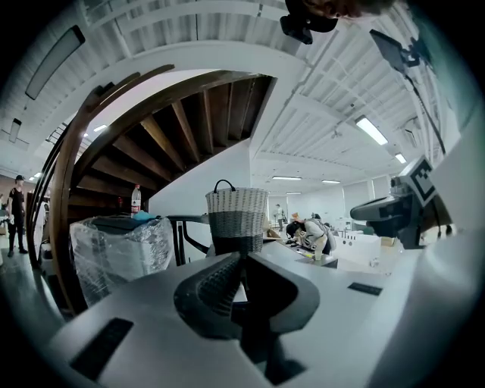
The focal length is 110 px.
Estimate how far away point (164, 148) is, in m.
1.06
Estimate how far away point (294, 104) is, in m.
1.17
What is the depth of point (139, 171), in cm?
119.0
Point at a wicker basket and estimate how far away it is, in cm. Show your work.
Location: (236, 219)
Edge pixels: (208, 220), (264, 220)
Span in pixels = 264 - 208 = 56 px
Real span: about 35.5 cm
Depth = focal length * real span / span in pixels = 110 * 35.5 / 56 = 69.7 cm
